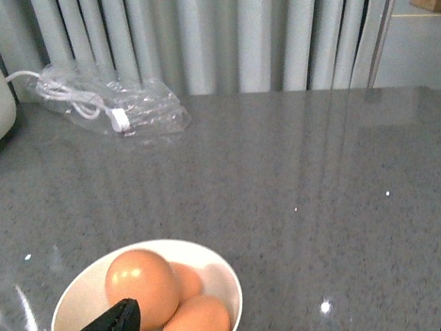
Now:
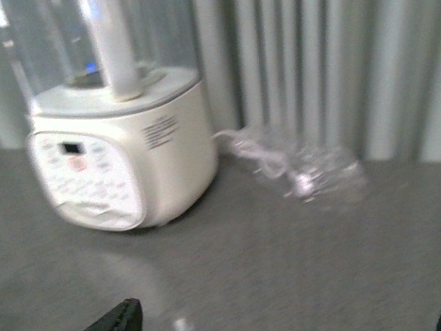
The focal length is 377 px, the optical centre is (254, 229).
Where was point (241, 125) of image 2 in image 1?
[44, 67]
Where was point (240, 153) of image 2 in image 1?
[47, 94]
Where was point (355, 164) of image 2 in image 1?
[172, 94]
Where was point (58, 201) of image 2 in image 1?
out of view
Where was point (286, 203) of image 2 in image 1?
[104, 140]
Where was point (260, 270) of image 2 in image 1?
[74, 204]
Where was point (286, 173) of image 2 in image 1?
[102, 112]
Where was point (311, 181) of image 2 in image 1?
[127, 114]
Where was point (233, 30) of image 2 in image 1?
out of view
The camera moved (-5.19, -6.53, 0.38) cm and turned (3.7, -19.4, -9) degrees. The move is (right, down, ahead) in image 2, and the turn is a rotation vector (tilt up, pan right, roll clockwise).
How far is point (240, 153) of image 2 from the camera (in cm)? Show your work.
In image 1: (47, 94)
Lens distortion: small
Corrected for the turn = (47, 94) rotated by (-3.7, 19.4, 9) degrees = (212, 116)
Shift in y = 116 - 153 = -37 px
Pixels from centre = 116 - 229 = -113 px
Depth = (focal length × move down - pixels from centre × move ahead) / shift = (377 × (-6.53) - (-113) × 0.38) / (-37) = (-2461.81 - (-42.94)) / (-37) = -2418.87 / (-37) = 65.4 cm
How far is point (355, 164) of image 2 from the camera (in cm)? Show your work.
In image 1: (172, 94)
Lens distortion: small
Corrected for the turn = (172, 94) rotated by (-3.7, 19.4, 9) degrees = (321, 121)
Shift in y = 121 - 164 = -43 px
Pixels from centre = 121 - 229 = -108 px
Depth = (focal length × move down - pixels from centre × move ahead) / shift = (377 × (-6.53) - (-108) × 0.38) / (-43) = (-2461.81 - (-41.04)) / (-43) = -2420.77 / (-43) = 56.3 cm
